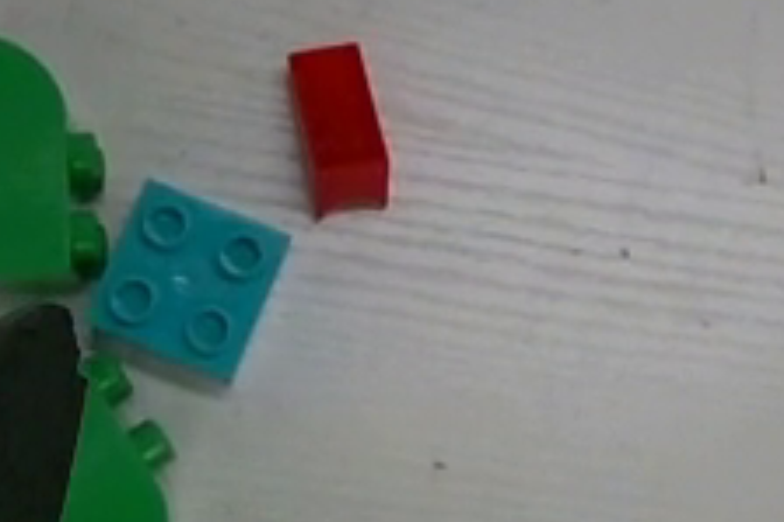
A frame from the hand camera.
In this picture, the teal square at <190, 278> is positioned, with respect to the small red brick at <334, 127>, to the left.
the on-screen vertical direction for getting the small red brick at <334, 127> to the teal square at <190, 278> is down
